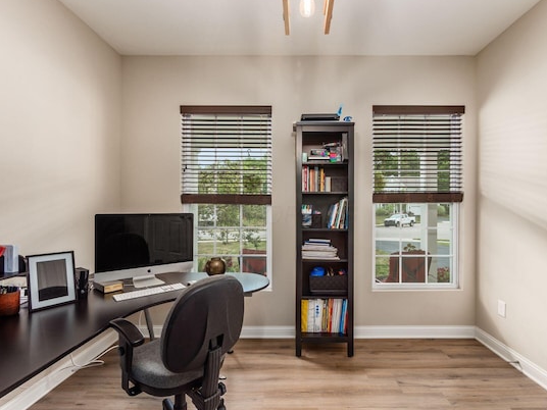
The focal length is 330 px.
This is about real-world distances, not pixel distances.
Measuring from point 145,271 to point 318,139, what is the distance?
1904mm

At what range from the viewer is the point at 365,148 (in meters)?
3.12

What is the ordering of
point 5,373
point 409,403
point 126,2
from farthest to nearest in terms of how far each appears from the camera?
point 126,2 > point 409,403 > point 5,373

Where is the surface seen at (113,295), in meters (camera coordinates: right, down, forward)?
(-1.01, 0.58, 2.13)

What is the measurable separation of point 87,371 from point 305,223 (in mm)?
2079

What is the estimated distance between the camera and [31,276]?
1.84 meters

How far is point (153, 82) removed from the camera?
326 cm

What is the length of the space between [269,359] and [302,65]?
269 cm

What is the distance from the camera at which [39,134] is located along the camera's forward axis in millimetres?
2293

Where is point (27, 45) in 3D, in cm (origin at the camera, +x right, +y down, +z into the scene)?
(-156, -101, 220)

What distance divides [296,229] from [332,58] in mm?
1697

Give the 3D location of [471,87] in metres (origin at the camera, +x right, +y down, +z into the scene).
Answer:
(1.93, -1.14, 3.08)

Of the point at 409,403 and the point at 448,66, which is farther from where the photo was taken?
the point at 448,66

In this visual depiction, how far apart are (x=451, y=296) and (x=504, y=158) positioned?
4.49 feet

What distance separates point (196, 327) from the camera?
4.76 feet

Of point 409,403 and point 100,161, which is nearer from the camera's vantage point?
point 409,403

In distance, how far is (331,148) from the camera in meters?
2.91

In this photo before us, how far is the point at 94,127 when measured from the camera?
289 cm

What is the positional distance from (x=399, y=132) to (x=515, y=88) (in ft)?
3.16

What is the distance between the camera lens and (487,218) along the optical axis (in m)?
2.89

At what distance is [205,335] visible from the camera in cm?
148

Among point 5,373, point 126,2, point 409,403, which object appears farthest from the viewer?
point 126,2

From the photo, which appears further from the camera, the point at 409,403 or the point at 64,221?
the point at 64,221
